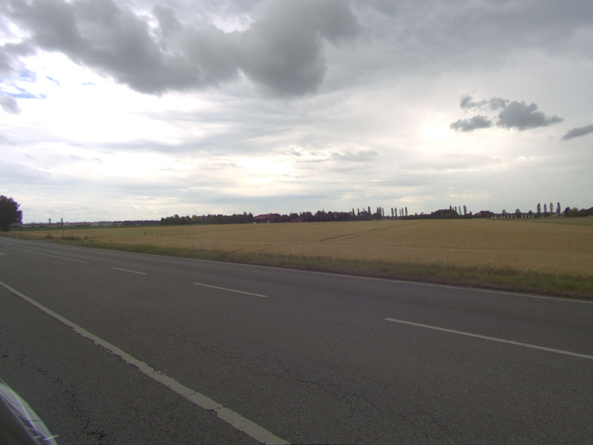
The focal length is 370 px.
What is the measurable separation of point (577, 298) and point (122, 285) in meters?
10.7

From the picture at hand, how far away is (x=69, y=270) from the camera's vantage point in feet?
45.7

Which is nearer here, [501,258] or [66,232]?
[501,258]

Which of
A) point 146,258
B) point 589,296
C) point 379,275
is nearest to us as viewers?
point 589,296

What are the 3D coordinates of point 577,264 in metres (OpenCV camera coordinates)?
(9.39, 1.36, 11.91)

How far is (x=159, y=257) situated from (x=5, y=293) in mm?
10615

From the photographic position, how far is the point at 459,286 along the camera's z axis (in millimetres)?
8950

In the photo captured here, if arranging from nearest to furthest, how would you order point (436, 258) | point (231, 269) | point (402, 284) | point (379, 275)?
point (402, 284)
point (379, 275)
point (231, 269)
point (436, 258)

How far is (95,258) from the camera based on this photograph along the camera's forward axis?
1975 cm

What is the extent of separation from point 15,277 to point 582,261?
61.1ft

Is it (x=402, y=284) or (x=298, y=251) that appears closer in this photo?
(x=402, y=284)

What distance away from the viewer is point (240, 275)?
11.6 metres

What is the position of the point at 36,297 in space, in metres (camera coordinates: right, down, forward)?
(-5.61, 1.57, 8.31)

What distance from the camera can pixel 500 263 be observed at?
40.7 ft

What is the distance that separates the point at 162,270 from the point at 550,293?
11.8 m

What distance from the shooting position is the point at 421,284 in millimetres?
9196

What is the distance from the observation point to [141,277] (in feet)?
37.7

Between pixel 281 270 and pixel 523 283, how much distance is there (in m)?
7.53

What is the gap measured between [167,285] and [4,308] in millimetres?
3371

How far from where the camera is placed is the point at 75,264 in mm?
16137

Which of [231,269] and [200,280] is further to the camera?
[231,269]

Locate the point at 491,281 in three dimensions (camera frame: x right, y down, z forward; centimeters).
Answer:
(480, 142, 889)

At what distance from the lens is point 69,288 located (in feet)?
31.3
